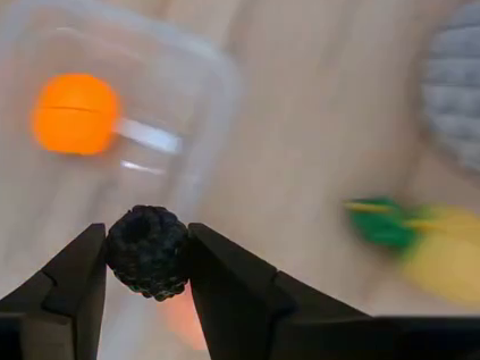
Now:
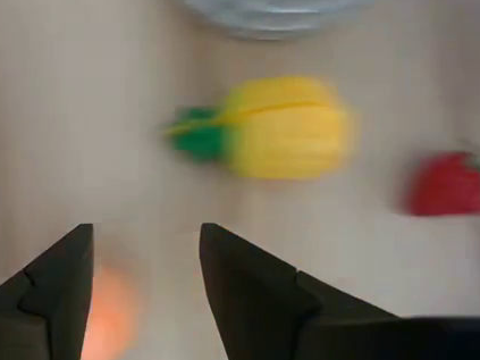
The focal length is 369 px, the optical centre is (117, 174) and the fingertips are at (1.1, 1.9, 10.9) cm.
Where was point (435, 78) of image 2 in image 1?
out of view
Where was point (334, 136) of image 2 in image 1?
out of view
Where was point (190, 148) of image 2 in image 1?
[363, 226]
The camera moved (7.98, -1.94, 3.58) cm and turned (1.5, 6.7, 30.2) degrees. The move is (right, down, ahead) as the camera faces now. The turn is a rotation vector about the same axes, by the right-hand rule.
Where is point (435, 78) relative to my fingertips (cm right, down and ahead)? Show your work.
Same point in image 1: out of view, so can't triangulate
Estimated depth ~ 19.6 cm
Right of the camera ~ 17.1 cm
Down from the camera ~ -5.2 cm
From the fingertips = (right, down, depth) - fingertips = (17.1, -5.2, 19.6) - (1.1, 1.9, 10.9) = (16.0, -7.1, 8.7) cm
Is that point where the fingertips would close? no
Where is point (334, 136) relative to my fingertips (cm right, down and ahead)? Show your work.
Same point in image 1: out of view, so can't triangulate
Estimated depth ~ 15.5 cm
Right of the camera = (x - centre x) * depth / focal length = (334 - 117) * 15.5 / 369 = 9.1 cm
Down from the camera = (y - centre y) * depth / focal length = (136 - 174) * 15.5 / 369 = -1.6 cm
From the fingertips = (right, down, depth) - fingertips = (9.1, -1.6, 15.5) - (1.1, 1.9, 10.9) = (8.0, -3.5, 4.6) cm
Is that point where the fingertips would close? no
